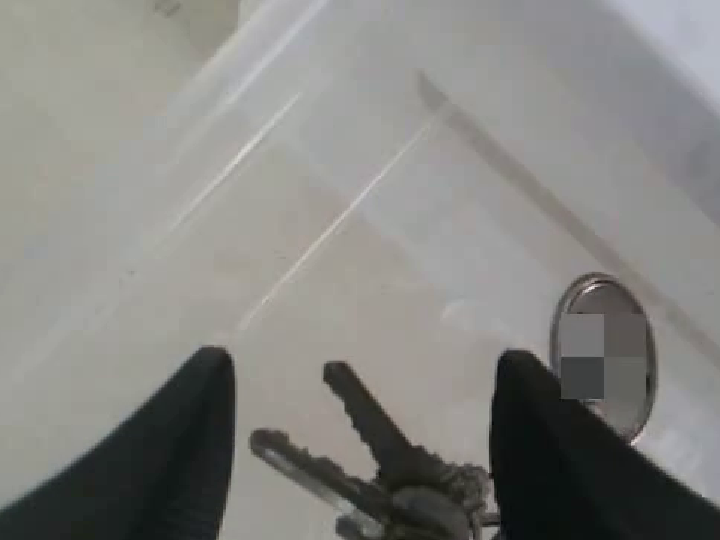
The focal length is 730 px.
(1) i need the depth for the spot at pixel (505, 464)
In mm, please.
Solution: 112
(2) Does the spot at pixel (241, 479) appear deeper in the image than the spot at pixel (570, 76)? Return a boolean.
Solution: true
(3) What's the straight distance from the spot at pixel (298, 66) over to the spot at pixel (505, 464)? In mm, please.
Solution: 243
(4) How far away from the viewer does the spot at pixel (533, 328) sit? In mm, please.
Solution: 327
